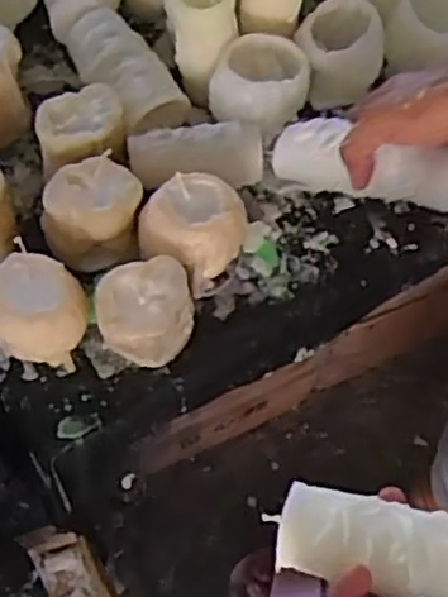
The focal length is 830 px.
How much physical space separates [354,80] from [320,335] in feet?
0.757

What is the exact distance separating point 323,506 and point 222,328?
0.791 feet

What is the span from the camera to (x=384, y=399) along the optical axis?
56.23 inches

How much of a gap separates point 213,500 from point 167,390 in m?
0.746

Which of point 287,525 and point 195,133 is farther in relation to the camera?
point 195,133

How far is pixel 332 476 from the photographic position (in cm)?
138.9

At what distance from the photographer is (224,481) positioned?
4.476 feet

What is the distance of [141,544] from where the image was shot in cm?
129.5

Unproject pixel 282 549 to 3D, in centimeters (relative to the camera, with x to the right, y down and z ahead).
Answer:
(3.1, 13.6, 44.6)

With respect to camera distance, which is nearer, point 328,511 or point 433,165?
point 328,511

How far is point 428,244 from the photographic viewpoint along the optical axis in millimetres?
721

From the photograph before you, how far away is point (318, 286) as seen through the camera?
2.283 ft

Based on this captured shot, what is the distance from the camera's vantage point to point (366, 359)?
1.452 meters

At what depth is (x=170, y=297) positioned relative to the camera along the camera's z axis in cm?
59.4

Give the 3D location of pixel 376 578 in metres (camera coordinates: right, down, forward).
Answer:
(0.078, 0.144, 0.429)

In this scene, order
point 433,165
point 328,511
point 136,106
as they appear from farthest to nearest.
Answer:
point 136,106 → point 433,165 → point 328,511

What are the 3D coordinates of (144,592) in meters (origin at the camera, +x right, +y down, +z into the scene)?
(-0.123, 0.458, 1.263)

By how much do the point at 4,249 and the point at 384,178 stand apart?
30.9cm

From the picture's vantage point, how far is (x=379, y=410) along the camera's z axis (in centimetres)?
142.3

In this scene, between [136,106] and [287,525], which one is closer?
[287,525]

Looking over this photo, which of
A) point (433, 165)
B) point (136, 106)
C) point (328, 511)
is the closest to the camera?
point (328, 511)

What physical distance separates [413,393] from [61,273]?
95.1 centimetres

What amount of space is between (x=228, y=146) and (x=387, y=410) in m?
0.837
